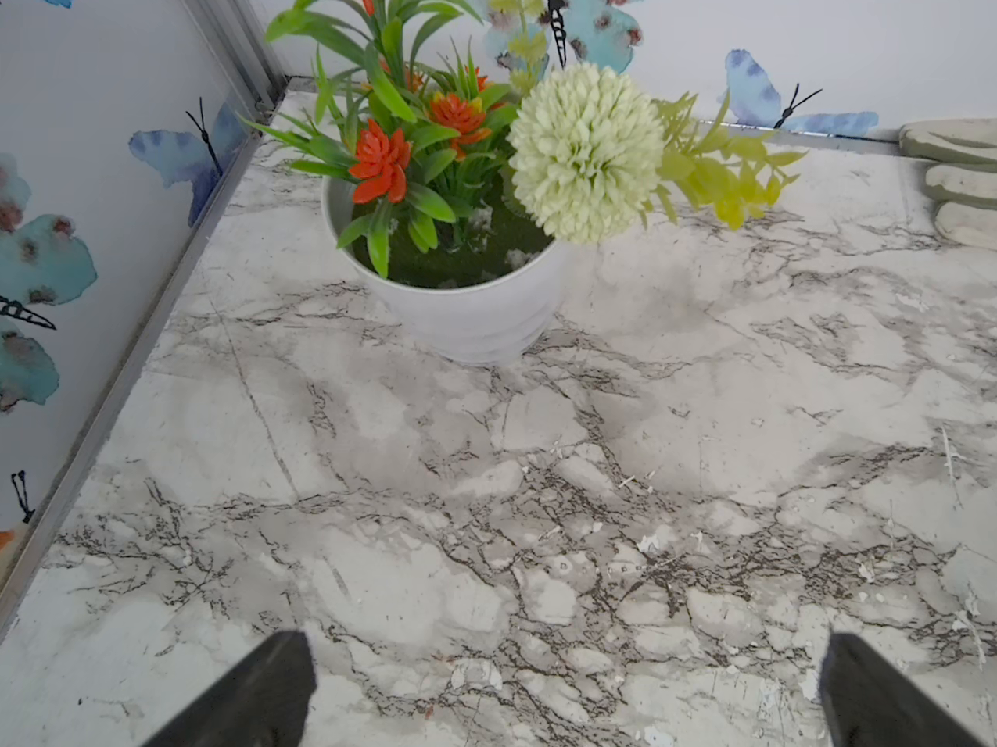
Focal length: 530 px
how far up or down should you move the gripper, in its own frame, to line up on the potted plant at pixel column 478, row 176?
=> Move 5.0 cm up.
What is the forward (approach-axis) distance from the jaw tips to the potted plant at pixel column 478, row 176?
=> Something like 17.4 cm.
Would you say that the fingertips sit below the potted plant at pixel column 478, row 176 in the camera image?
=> Yes.
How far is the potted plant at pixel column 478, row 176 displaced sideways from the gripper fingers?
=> Roughly 3.3 cm left.
